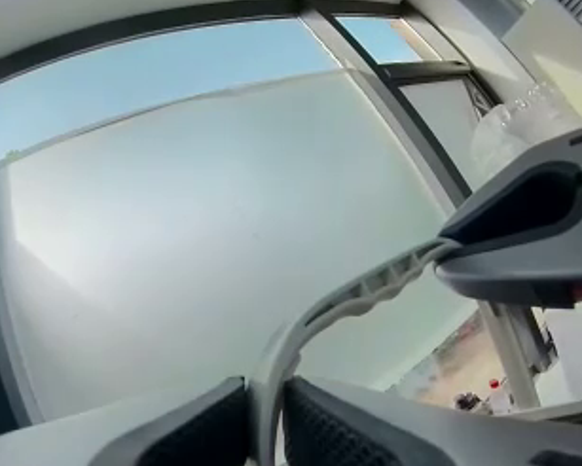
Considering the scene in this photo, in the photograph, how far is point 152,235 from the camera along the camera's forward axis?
0.791m

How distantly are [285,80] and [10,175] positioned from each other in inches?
44.82

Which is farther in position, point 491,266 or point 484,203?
point 484,203

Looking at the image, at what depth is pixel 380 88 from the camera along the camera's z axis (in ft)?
3.983

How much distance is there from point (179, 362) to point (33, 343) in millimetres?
431

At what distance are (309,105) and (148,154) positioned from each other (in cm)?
68.1

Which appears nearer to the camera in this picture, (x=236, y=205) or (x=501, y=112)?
(x=501, y=112)

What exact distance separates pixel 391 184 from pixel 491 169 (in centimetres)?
49.2

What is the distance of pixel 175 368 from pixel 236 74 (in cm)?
114.2

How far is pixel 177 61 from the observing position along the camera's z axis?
107.0 cm

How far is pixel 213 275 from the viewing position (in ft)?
2.642

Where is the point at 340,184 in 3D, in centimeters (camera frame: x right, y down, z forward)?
(18.3, -17.8, 105.3)

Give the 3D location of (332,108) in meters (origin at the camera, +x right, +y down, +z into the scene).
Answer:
(0.186, -0.534, 1.186)

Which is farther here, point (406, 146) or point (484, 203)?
point (406, 146)

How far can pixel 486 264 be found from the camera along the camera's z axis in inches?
5.31

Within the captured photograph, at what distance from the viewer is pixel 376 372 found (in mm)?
851

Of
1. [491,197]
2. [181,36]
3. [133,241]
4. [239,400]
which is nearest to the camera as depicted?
[239,400]

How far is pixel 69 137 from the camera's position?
0.811 m

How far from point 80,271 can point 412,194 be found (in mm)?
1227

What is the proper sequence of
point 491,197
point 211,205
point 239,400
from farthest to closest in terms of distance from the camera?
point 211,205 → point 491,197 → point 239,400

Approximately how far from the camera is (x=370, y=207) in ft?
3.474

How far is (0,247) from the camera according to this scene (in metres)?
0.626

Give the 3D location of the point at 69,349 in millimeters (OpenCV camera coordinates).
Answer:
(-599, 322, 613)
